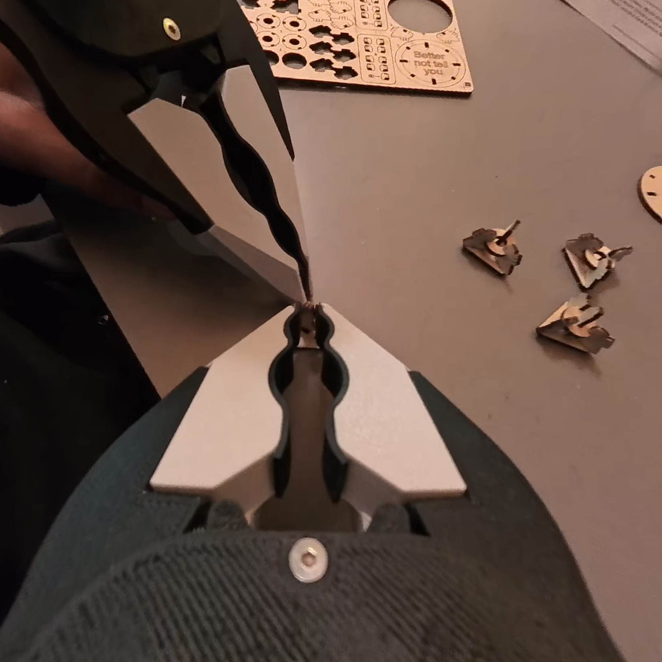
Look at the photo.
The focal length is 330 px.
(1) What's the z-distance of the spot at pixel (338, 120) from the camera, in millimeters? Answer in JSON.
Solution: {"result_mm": 226}
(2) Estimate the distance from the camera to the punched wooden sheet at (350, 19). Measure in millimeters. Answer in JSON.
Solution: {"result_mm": 260}
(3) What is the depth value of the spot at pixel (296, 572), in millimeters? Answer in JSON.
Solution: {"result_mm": 48}
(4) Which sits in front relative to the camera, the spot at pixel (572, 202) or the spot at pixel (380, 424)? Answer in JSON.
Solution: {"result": "spot at pixel (380, 424)"}
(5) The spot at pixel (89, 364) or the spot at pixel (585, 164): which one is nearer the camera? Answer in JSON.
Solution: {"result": "spot at pixel (89, 364)"}
